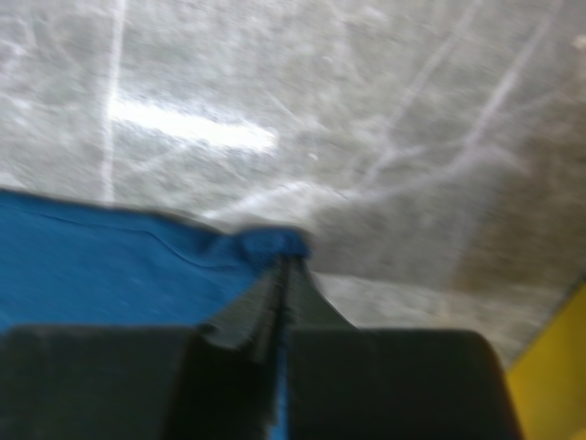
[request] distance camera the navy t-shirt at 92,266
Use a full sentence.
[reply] The navy t-shirt at 92,266 lies at roughly 0.18 m from the camera.
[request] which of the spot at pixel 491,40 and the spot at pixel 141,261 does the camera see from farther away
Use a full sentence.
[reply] From the camera's viewpoint, the farther of the spot at pixel 491,40 and the spot at pixel 141,261 is the spot at pixel 141,261.
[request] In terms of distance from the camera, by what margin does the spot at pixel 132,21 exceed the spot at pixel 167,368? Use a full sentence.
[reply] From the viewpoint, the spot at pixel 132,21 is farther than the spot at pixel 167,368 by approximately 0.08 m.
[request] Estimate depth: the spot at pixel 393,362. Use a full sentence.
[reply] Relative to the camera, the spot at pixel 393,362 sits at a depth of 0.03 m.
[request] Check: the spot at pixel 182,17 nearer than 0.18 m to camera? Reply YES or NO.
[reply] YES
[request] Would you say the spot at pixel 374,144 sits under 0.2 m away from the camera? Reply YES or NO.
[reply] YES
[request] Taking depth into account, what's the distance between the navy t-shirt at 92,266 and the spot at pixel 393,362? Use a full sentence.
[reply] The distance from the navy t-shirt at 92,266 to the spot at pixel 393,362 is 0.19 m.
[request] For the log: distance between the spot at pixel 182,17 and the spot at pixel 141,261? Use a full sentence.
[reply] The straight-line distance between the spot at pixel 182,17 and the spot at pixel 141,261 is 0.11 m.
